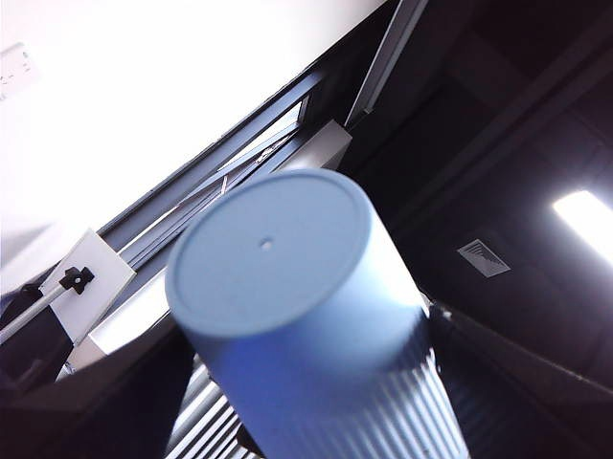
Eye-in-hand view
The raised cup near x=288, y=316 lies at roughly 9.3 cm from the camera.
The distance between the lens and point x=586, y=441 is 6.9 cm.
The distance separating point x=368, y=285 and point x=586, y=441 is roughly 4.9 cm.
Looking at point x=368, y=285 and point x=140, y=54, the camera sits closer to point x=368, y=285.
